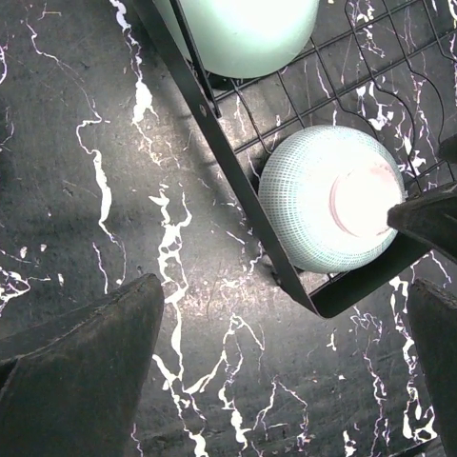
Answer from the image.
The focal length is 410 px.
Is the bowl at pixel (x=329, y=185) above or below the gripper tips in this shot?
The bowl at pixel (x=329, y=185) appears above the gripper tips in the shot.

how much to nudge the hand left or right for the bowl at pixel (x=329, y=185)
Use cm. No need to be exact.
Looks like 3 centimeters right.

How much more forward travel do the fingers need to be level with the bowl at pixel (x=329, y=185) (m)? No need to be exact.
Roughly 0.10 meters ahead of the tips.

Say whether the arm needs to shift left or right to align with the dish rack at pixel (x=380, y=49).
Right!

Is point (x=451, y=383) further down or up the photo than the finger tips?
In the photo, point (x=451, y=383) appears further down.

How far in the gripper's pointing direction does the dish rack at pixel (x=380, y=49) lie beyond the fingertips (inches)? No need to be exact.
The dish rack at pixel (x=380, y=49) is 10 inches ahead.

